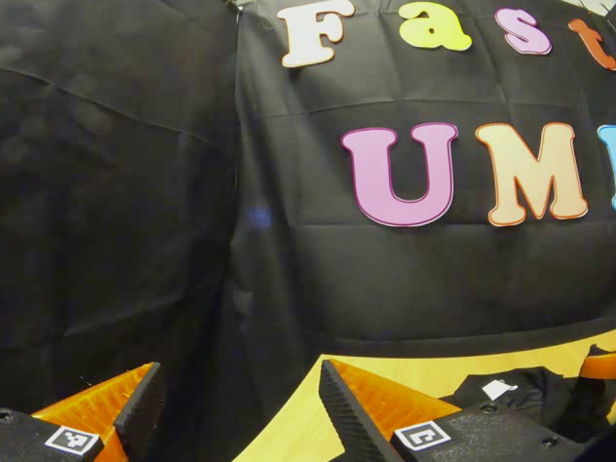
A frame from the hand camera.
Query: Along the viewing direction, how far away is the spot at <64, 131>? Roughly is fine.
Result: It's 12 inches away.
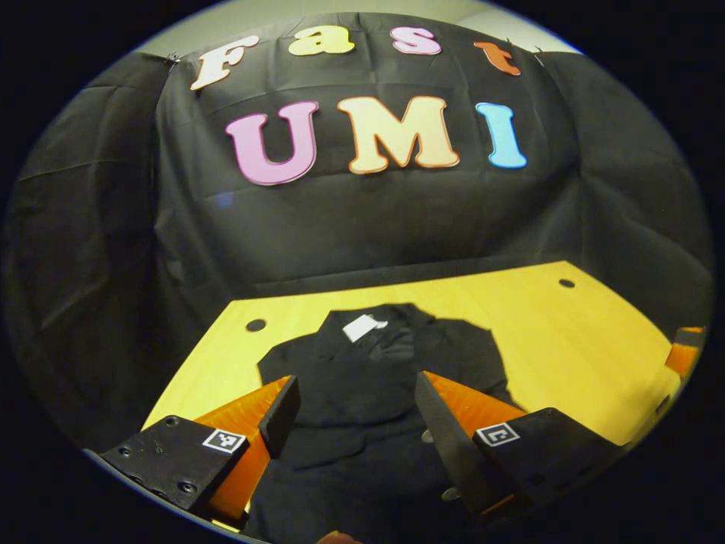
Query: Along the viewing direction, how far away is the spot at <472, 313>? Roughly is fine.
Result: It's 18 inches away.
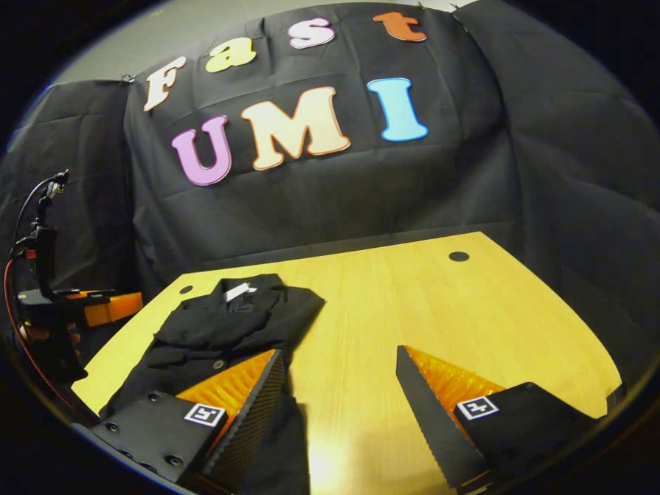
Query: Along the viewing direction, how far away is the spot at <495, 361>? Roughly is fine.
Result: It's 9 inches away.
